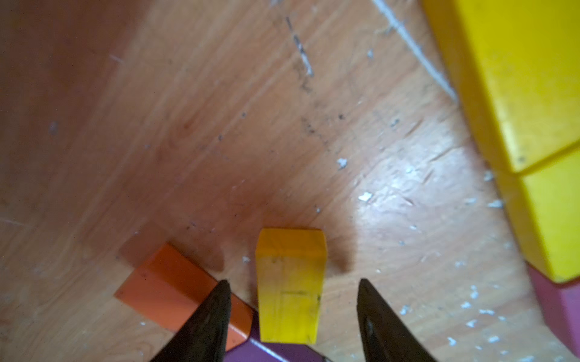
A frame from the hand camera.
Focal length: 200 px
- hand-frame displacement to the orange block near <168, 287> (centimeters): left by 5.6, up by 0.6, back by 0.3
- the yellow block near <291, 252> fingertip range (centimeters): 2.7
